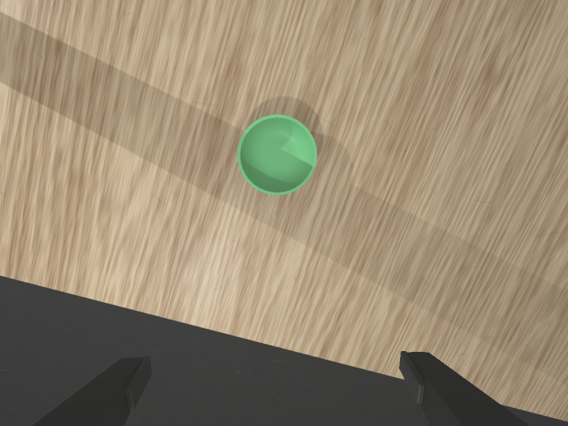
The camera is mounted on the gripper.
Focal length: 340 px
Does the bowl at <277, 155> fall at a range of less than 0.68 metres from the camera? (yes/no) Yes
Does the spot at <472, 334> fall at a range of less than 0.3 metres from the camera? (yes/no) No
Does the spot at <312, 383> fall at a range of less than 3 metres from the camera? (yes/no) Yes
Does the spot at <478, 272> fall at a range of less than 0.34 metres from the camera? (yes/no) No
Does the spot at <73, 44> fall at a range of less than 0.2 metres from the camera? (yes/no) No
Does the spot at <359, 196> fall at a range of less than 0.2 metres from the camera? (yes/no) No
